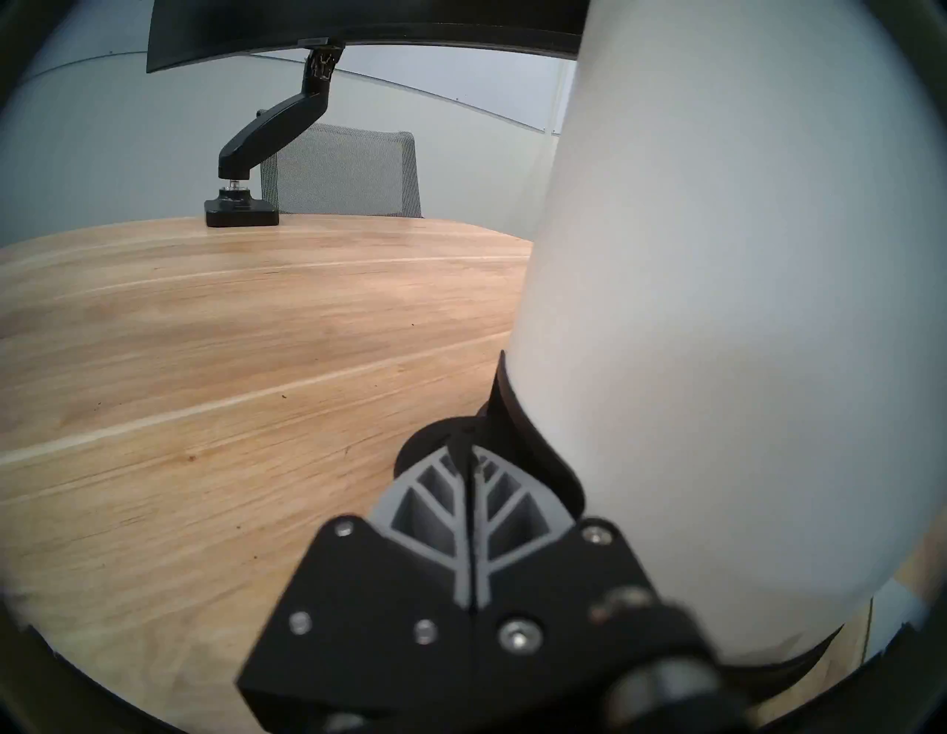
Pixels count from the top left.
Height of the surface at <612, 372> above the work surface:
8 cm
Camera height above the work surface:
11 cm
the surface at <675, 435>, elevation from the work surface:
7 cm
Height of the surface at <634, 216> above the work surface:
11 cm
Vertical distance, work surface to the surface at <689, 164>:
12 cm
